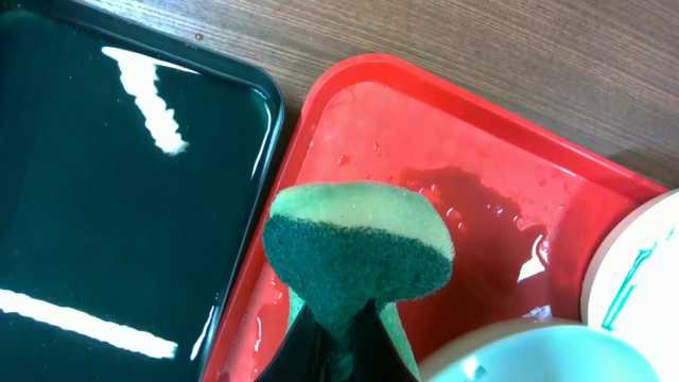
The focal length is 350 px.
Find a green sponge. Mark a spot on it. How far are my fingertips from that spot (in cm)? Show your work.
Where the fingertips would meet: pixel (338, 314), depth ≈ 9.5 cm
Green sponge: pixel (359, 245), depth ≈ 8.0 cm
Ahead = object depth - fingertip depth = 8.0 - 9.5 = -1.5 cm
Right of the fingertips ≈ 0.5 cm
Down from the fingertips ≈ -2.1 cm
Total distance = sqrt(ahead^2 + right^2 + down^2) = sqrt((-1.5)^2 + 0.5^2 + (-2.1)^2) = 2.6 cm
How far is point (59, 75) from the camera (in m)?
0.21
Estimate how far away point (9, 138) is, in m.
0.21
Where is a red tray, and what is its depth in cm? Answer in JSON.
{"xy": [532, 197], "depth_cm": 26.2}
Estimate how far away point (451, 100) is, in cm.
23.6
